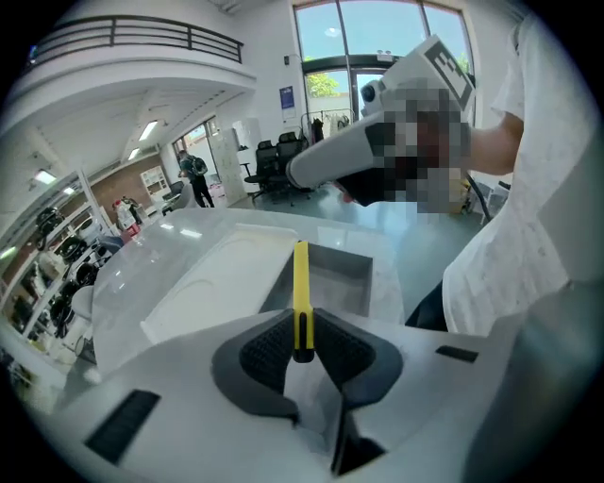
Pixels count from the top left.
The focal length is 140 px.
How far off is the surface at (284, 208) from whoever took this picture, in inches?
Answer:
93.8 in
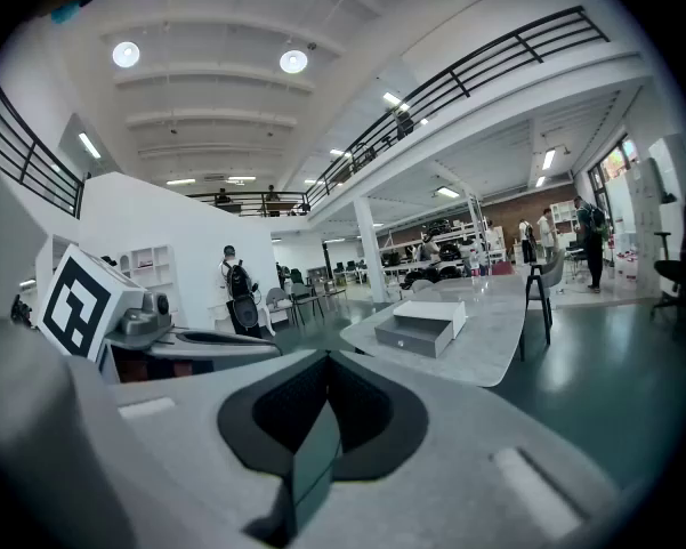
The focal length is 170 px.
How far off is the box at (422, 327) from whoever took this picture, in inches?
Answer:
23.1 in
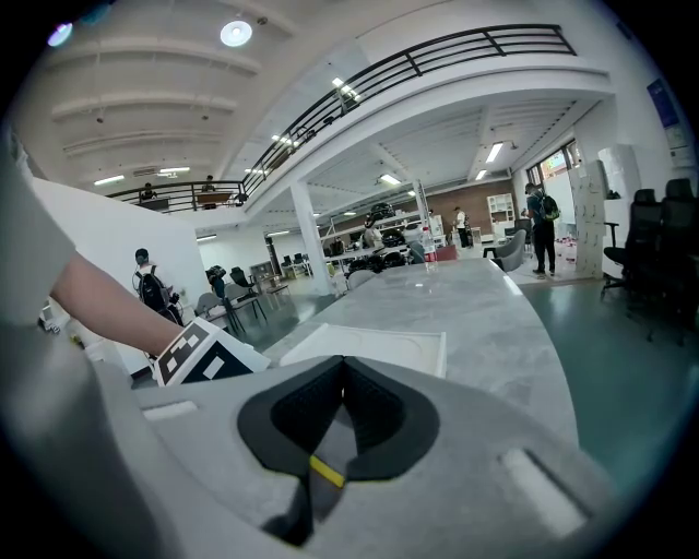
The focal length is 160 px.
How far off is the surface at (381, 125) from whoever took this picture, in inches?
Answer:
68.6 in
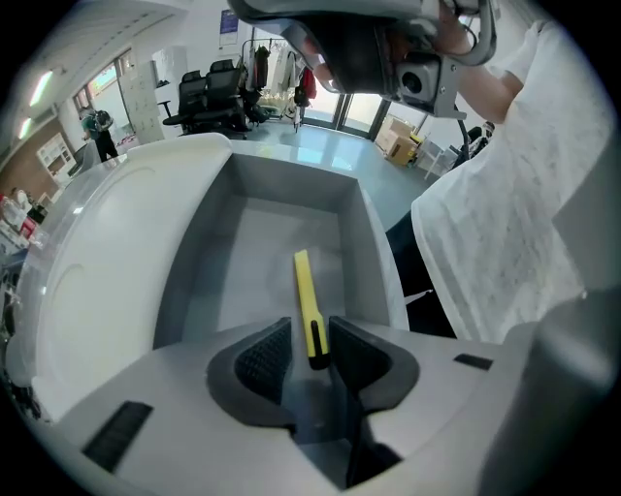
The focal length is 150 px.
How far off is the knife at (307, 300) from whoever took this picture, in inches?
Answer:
4.4 in
